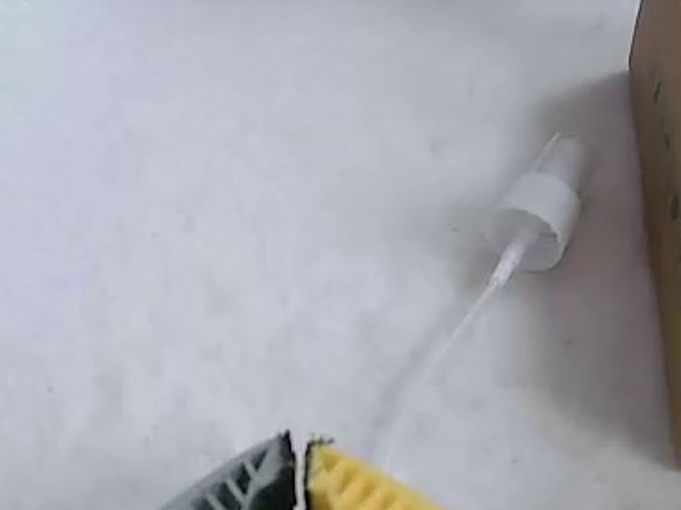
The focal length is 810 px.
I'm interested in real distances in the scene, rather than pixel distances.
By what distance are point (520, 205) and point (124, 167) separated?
0.13m

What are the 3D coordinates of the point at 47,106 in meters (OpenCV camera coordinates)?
(-0.104, -0.053, 0.295)

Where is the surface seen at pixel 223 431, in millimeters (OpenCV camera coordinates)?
(-30, 46, 208)

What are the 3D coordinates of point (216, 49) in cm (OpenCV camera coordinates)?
(-4.6, -7.6, 30.6)

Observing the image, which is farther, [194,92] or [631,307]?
[194,92]

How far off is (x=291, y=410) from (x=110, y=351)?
0.06 metres

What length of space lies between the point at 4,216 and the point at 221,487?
17.6cm

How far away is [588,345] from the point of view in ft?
0.70

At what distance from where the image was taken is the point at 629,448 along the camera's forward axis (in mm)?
194

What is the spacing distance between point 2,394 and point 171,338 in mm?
48

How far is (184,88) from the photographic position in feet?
0.96

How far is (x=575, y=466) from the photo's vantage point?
0.19 meters

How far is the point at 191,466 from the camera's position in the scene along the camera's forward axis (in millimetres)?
203

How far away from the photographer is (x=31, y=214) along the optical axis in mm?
264

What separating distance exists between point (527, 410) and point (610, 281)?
4.7 centimetres

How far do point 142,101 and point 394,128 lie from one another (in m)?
0.09

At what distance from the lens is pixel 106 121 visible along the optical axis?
11.31 inches

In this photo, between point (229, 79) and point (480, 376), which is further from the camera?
point (229, 79)

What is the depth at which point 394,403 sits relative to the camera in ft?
0.68

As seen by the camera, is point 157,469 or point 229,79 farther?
point 229,79

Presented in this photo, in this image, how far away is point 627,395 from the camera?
20.3 centimetres
